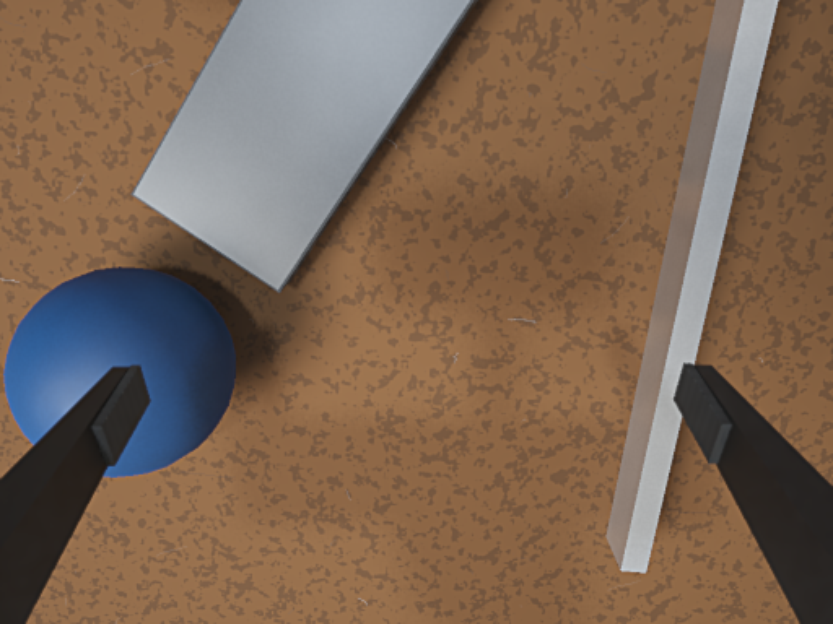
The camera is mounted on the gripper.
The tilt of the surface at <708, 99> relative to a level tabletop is 90°.
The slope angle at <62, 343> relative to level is 36°.
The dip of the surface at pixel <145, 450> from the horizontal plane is 39°.
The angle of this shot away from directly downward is 17°.
